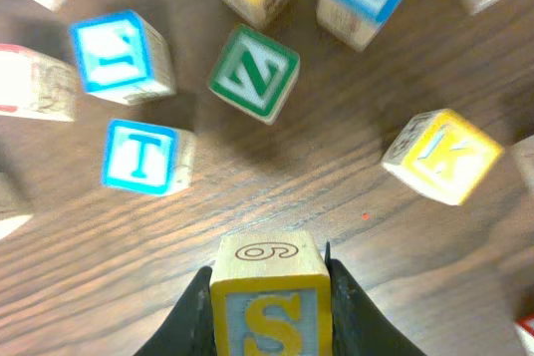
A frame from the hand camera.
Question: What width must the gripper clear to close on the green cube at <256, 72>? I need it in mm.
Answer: I'd say 33 mm.

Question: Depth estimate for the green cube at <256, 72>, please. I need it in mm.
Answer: The depth is 135 mm.

